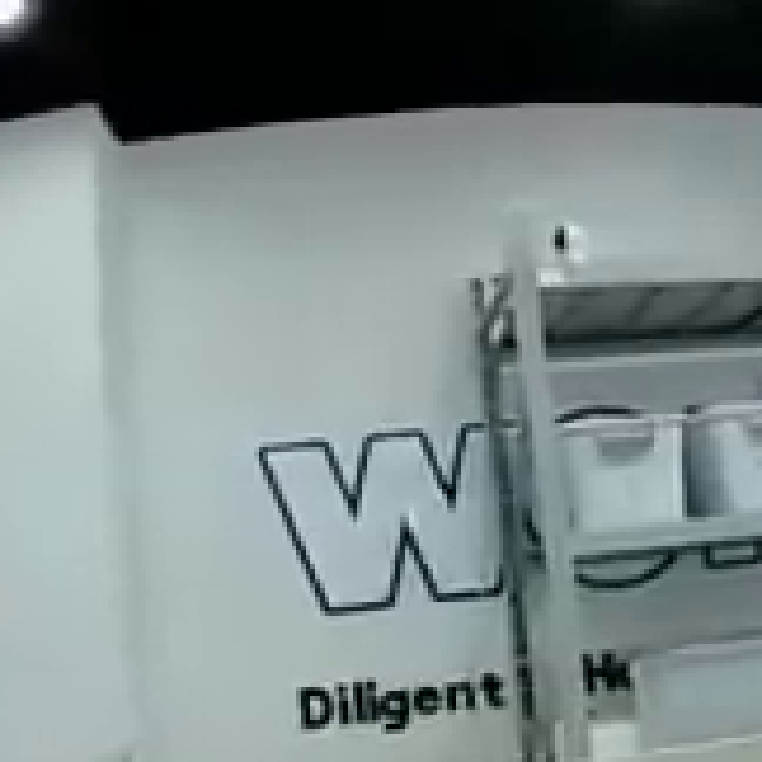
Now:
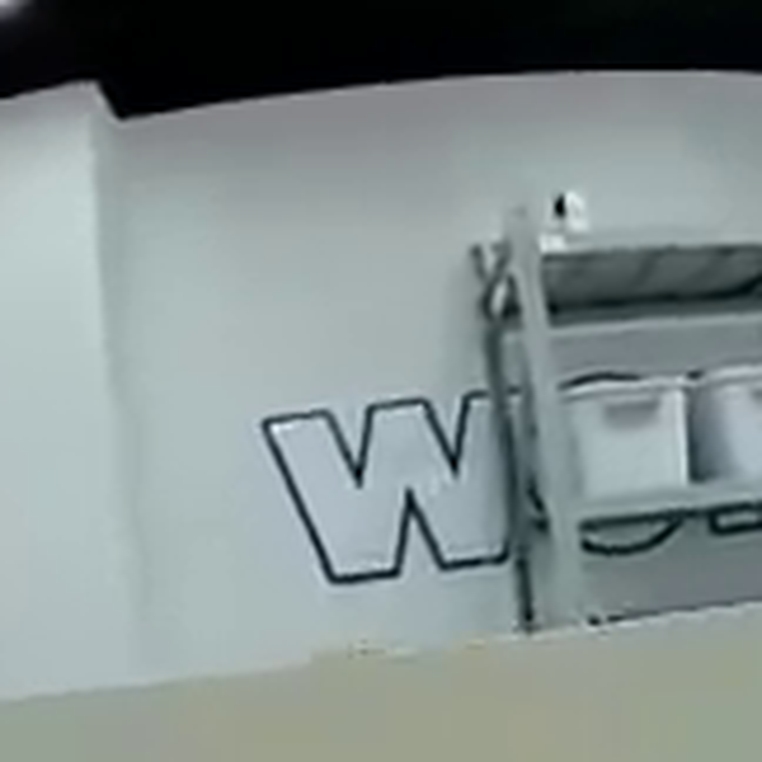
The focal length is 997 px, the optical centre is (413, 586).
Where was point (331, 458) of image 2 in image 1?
[327, 489]
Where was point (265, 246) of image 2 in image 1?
[265, 275]
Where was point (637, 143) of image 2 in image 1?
[637, 176]
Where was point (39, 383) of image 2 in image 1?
[37, 408]
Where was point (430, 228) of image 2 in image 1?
[428, 258]
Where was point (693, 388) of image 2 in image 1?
[690, 423]
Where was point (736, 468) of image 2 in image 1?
[731, 504]
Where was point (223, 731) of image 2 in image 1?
out of view
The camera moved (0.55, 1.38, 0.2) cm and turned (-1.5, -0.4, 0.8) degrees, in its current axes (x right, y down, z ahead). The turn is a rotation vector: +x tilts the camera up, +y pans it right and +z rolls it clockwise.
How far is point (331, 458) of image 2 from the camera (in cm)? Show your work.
Match in image 1: (327, 489)
Lens distortion: small
With the camera's turn undone = (327, 489) rotated by (1.5, 0.4, -0.8) degrees = (332, 464)
Shift in y = 464 - 458 = 6 px, too small to triangulate
Depth by eye ≈ 258.1 cm
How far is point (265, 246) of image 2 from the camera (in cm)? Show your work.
Match in image 1: (265, 275)
Lens distortion: too large to triangulate
Depth by eye ≈ 258.0 cm
